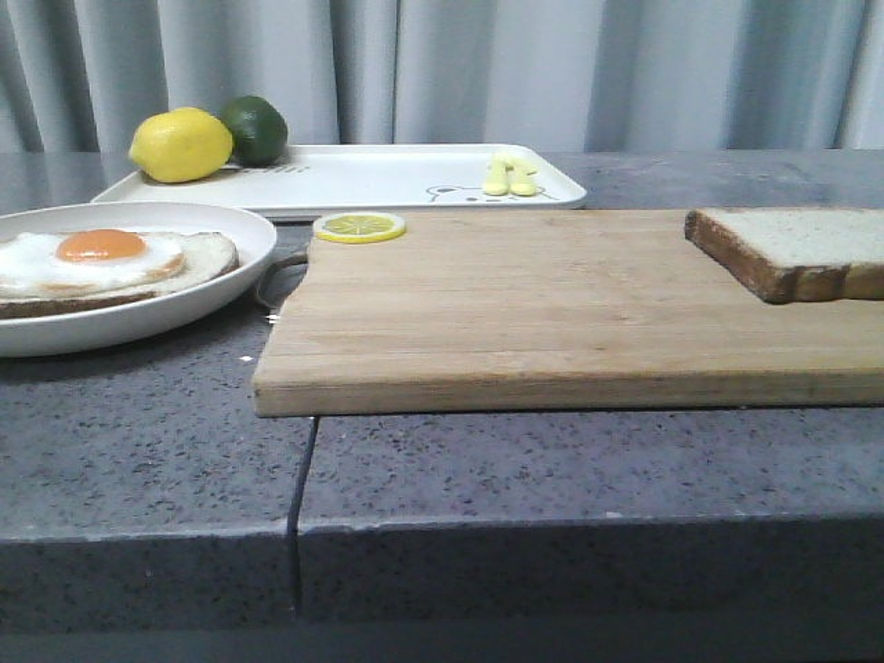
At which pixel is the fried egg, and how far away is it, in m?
(72, 260), 0.339 m
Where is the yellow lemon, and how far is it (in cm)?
(173, 145), 58.3 cm
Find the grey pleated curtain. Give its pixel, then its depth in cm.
(78, 76), 85.2 cm
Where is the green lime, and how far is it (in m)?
(258, 131), 0.650 m
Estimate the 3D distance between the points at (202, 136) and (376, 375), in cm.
43.1
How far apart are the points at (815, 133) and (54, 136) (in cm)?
88.3
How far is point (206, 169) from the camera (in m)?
0.605
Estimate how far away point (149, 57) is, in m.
0.816
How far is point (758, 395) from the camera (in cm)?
26.2
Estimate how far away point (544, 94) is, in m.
0.801
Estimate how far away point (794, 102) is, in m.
0.817
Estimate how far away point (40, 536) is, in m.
0.201
